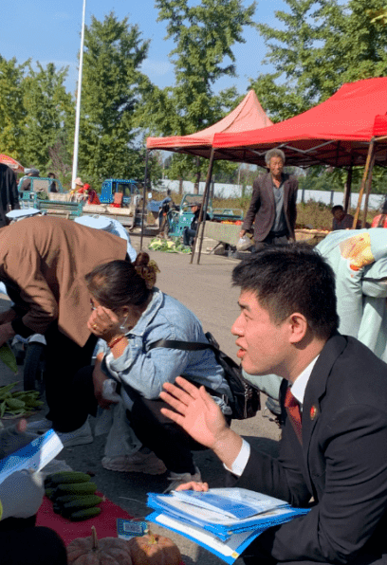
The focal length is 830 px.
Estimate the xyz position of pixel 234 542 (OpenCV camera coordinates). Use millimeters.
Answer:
(134, 842, 2647)

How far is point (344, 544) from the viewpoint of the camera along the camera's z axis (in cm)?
263

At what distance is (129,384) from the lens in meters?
4.70

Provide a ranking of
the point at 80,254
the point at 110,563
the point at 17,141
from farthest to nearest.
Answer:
the point at 17,141
the point at 80,254
the point at 110,563

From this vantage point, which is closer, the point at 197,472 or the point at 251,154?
the point at 197,472

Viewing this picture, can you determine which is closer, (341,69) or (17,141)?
(341,69)

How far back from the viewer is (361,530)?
2614mm

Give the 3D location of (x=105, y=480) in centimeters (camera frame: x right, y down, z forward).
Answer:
(-55, 124, 510)

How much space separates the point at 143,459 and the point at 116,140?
35.3 meters

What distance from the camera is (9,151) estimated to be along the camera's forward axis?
150ft

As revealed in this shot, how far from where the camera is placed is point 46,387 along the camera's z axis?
5868 mm

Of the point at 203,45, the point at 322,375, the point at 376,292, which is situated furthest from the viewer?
the point at 203,45

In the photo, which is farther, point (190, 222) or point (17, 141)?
point (17, 141)

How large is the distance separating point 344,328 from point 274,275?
226 cm

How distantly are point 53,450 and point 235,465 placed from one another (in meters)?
0.82

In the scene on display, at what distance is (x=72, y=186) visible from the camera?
32.8 meters

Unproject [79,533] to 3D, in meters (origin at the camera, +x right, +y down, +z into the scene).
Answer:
(-0.60, 1.33, 4.29)

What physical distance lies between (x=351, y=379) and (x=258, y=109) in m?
20.0

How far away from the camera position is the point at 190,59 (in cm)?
3607

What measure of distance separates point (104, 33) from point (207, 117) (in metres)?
6.90

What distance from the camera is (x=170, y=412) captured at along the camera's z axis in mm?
3273

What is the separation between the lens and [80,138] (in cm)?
4050

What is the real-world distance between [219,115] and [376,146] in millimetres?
19417
